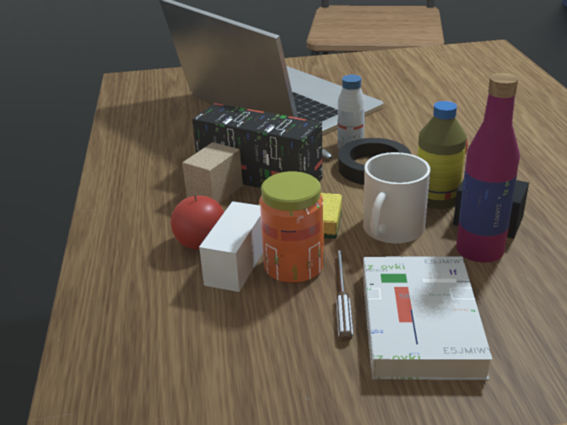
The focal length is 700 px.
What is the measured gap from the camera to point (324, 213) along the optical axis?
3.037 feet

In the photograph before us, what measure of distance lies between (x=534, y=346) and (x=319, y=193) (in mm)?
286

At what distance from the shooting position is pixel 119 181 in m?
1.076

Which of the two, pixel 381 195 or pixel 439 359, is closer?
pixel 439 359

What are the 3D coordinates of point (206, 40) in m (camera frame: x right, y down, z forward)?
(-0.131, -0.292, 1.182)

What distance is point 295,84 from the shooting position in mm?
1345

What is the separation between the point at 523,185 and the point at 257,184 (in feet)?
1.227

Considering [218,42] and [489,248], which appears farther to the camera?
[218,42]

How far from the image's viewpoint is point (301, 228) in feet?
2.626

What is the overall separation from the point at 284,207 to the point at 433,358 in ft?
0.758

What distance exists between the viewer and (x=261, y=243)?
893 mm

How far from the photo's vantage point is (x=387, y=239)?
91.0cm

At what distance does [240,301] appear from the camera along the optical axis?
82.4 centimetres

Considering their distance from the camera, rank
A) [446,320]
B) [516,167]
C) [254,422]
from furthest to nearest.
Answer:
[516,167] > [446,320] > [254,422]

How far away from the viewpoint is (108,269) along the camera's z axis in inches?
34.91

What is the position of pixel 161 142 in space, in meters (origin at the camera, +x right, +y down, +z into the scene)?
(-0.207, -0.118, 1.183)

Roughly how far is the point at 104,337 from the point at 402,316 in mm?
331
